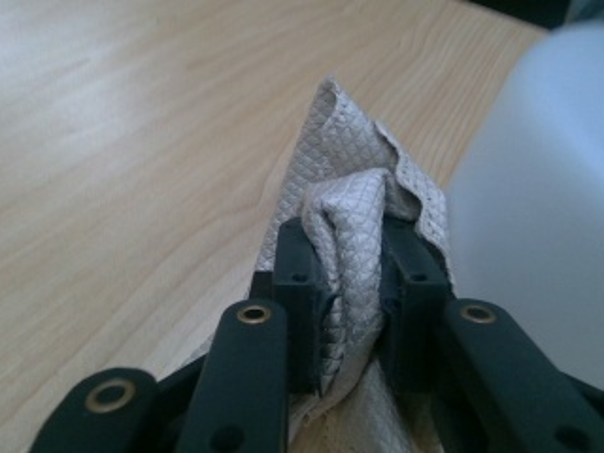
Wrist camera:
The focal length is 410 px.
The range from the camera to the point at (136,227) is nineteen centimetres.
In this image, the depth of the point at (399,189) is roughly nine centimetres.
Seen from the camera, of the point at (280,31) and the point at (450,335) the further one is the point at (280,31).
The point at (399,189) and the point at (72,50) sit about twenty-seven centimetres from each other.
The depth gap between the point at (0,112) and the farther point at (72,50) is five centimetres.
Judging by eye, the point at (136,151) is twenty-two centimetres from the camera.
